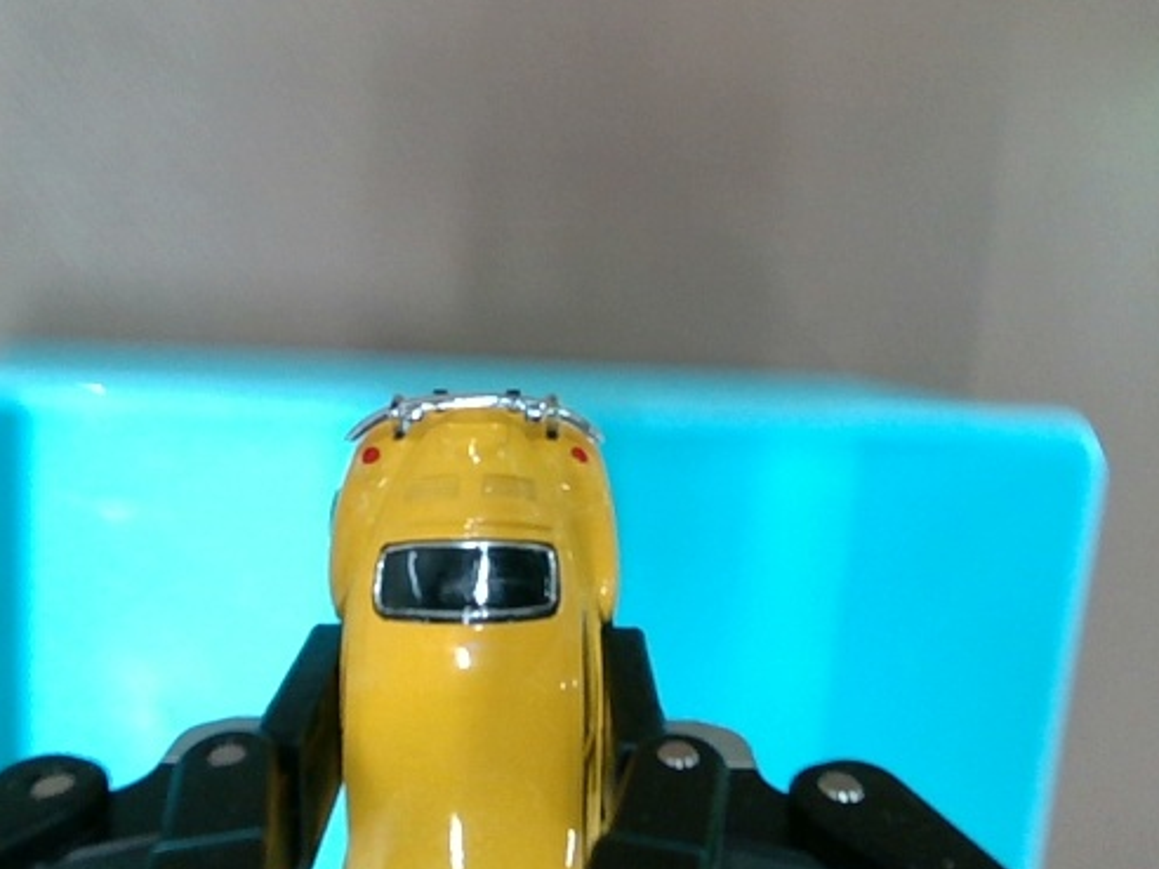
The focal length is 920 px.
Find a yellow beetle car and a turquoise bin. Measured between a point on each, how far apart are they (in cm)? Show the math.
Yellow beetle car: at (474, 559), depth ≈ 13.7 cm
Turquoise bin: at (41, 552), depth ≈ 28.3 cm
Gap across the image ≈ 14.9 cm
Depth gap = 28.3 - 13.7 = 14.6 cm
Distance = √(gap across the image² + depth gap²) = √(14.9² + 14.6²) = 20.9 cm
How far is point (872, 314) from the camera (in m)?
0.335
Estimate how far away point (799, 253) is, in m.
0.325
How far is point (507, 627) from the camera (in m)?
0.135
